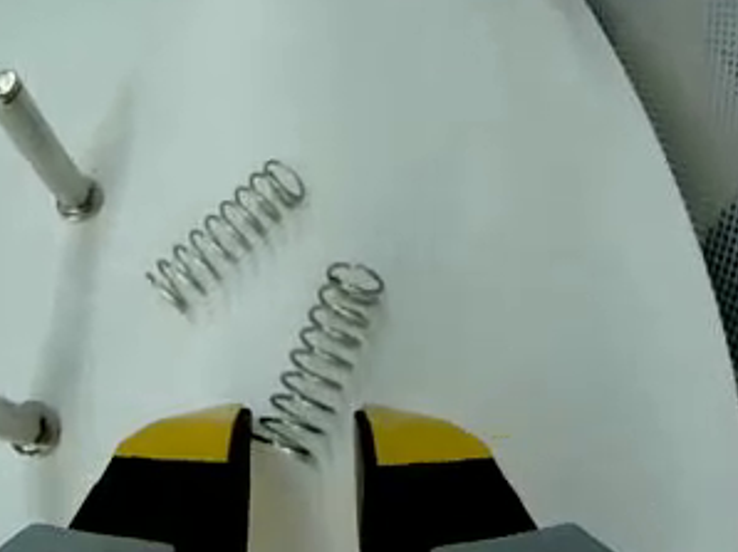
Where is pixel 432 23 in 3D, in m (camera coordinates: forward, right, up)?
(0.197, 0.029, 0.102)

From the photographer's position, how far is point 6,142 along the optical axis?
0.166 m

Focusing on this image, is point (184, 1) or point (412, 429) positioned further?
point (184, 1)

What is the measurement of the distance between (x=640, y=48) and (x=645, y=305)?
127mm

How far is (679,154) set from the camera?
0.626 feet

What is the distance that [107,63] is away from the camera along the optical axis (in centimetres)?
18.4

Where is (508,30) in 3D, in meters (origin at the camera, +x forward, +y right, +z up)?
(0.198, 0.062, 0.099)

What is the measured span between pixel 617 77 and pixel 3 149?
9.87 inches

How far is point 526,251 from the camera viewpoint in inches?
6.11

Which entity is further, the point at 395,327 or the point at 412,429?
the point at 395,327

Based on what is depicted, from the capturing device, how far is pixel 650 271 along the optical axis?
0.153 meters

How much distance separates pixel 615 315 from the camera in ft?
0.482

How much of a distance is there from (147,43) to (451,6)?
5.22 inches

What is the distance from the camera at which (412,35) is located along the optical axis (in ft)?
0.635

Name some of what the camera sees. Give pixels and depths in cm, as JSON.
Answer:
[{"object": "thin steel coil spring", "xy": [320, 352], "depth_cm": 14.0}]

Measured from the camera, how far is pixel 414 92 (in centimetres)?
18.0

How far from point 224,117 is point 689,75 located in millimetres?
192

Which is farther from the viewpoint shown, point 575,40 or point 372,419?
point 575,40
